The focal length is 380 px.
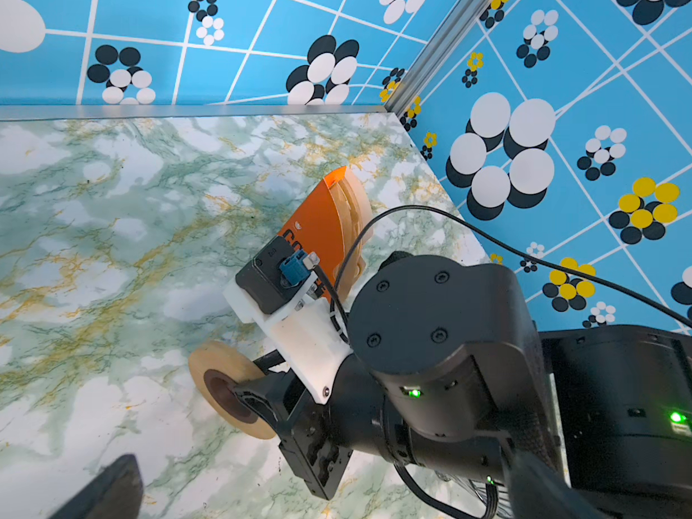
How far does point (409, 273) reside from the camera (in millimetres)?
175

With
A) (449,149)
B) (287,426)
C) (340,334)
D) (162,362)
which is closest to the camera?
(287,426)

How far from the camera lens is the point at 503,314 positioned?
0.475 ft

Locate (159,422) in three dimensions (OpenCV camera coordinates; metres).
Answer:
(-0.167, 0.136, 0.329)

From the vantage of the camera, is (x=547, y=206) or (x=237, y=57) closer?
(x=237, y=57)

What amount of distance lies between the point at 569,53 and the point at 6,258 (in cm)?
81.5

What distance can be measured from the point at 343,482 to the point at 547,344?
27.5cm

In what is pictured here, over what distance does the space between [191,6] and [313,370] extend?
44.1cm

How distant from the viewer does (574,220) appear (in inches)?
27.53

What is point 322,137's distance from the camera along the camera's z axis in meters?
0.653

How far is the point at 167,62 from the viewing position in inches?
18.86

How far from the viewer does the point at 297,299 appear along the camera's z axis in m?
0.222

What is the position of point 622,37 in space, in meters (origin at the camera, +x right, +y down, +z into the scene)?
(0.421, -0.318, 0.600)

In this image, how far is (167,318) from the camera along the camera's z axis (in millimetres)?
374

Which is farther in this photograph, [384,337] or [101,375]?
[101,375]

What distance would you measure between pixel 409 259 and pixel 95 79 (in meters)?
0.474

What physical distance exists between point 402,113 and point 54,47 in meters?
0.662

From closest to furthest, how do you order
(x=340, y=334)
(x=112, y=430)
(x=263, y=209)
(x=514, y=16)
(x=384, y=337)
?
(x=384, y=337) → (x=340, y=334) → (x=112, y=430) → (x=263, y=209) → (x=514, y=16)

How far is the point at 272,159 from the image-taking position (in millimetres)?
562

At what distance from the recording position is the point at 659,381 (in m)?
0.172

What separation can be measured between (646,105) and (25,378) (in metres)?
0.837

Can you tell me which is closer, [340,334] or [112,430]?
[340,334]

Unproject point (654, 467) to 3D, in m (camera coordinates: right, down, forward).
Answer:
(0.117, 0.075, 0.153)
